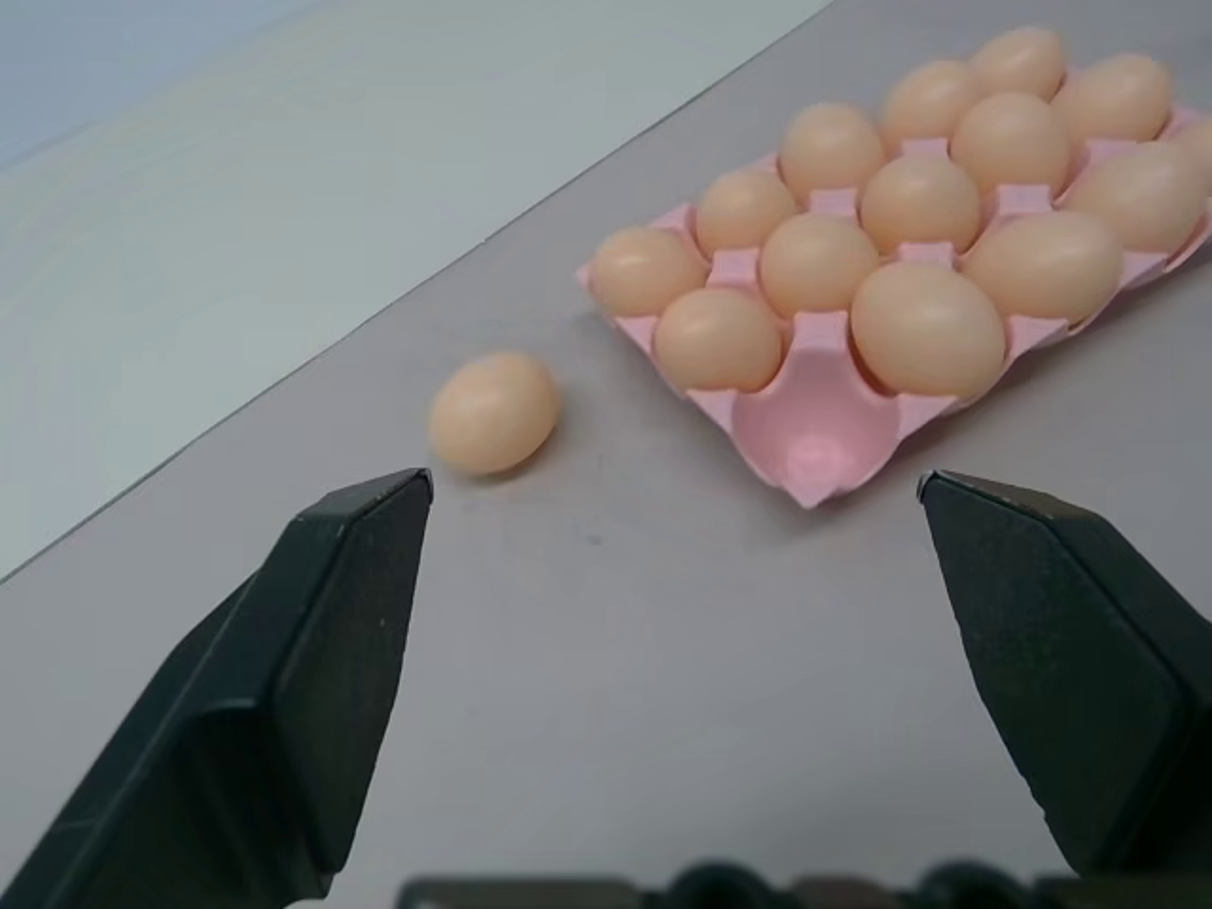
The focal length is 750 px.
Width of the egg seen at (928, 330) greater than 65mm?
No
